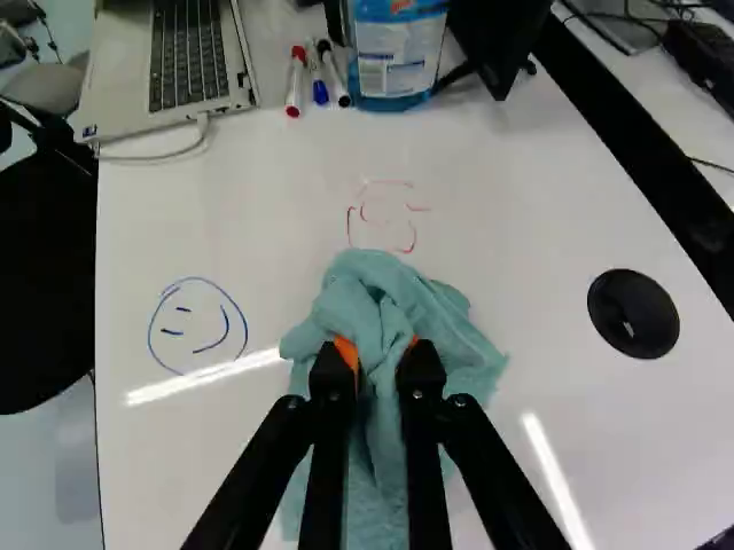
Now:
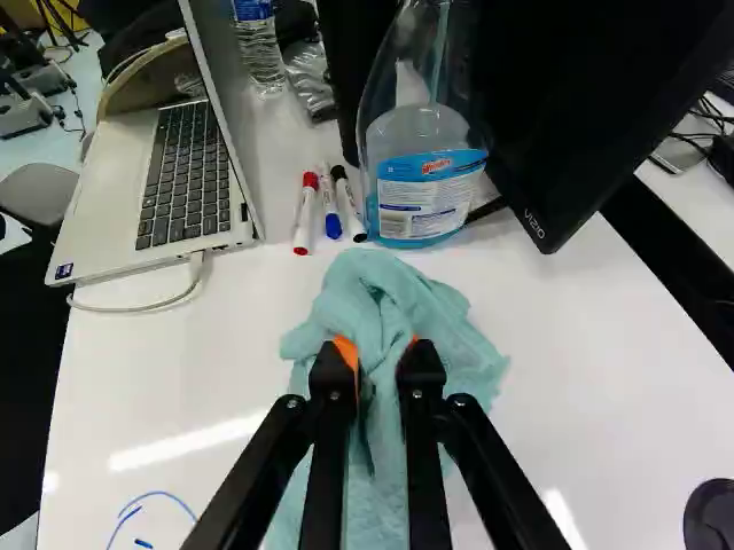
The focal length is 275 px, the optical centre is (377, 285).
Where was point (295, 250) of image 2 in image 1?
[287, 111]
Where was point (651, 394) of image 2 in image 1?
[575, 214]
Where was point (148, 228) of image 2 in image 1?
[157, 95]
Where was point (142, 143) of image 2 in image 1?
[142, 30]
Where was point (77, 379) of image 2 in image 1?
[114, 209]
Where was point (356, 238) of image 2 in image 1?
[340, 102]
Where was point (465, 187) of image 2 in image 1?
[430, 34]
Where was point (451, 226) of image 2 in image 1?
[422, 84]
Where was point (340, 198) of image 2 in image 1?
[325, 68]
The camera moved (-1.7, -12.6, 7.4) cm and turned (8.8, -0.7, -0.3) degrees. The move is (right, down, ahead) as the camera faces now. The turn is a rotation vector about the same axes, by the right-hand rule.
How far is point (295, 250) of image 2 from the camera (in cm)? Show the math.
In image 1: (287, 111)
Lens distortion: small
With the camera's turn undone = (287, 111) rotated by (-8.8, 0.7, 0.3) degrees = (298, 165)
Parallax in y = 165 - 250 = -85 px
Pixels from centre = 165 - 285 = -120 px
Depth = (focal length · move down - pixels from centre · move ahead) / parallax = (275 · (-12.6) - (-120) · 7.4) / (-85) = (-3465 - (-888)) / (-85) = -2577 / (-85) = 30.3 cm
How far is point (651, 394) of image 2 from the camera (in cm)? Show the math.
In image 1: (575, 214)
Lens distortion: too large to triangulate
Estimated depth ≈ 23.4 cm
